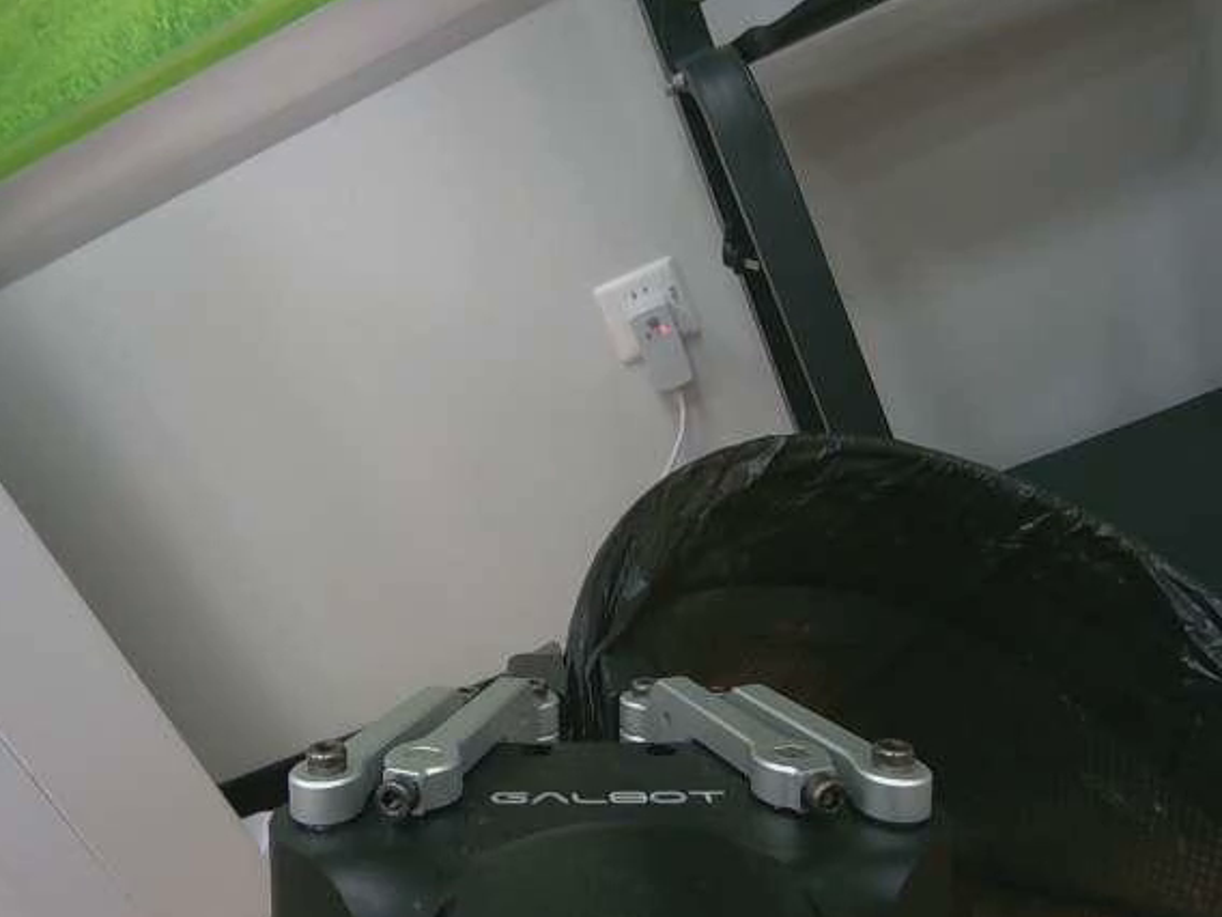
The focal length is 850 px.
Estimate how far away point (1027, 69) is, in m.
0.788
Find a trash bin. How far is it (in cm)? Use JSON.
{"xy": [924, 597], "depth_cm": 31.7}
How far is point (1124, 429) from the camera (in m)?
0.862
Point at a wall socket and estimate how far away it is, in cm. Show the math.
Position in the image: (635, 291)
Edges: (608, 327), (684, 293)
Span in the image = sqrt((684 - 608)**2 + (327 - 293)**2) = 83 px
Real span ~ 8.4 cm
Depth = focal length * real span / span in the image = 850 * 8.4 / 83 = 86.0 cm
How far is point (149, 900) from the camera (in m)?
0.669
